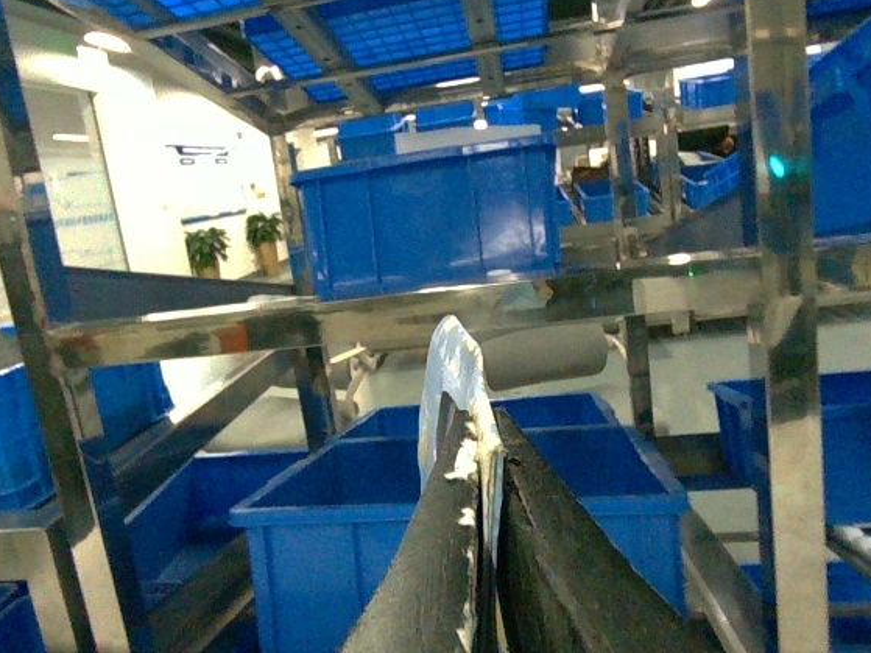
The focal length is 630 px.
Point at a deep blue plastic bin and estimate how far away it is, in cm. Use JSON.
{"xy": [379, 215], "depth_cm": 83.4}
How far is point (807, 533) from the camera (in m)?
0.509
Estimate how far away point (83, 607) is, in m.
0.667
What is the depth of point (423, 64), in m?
0.988
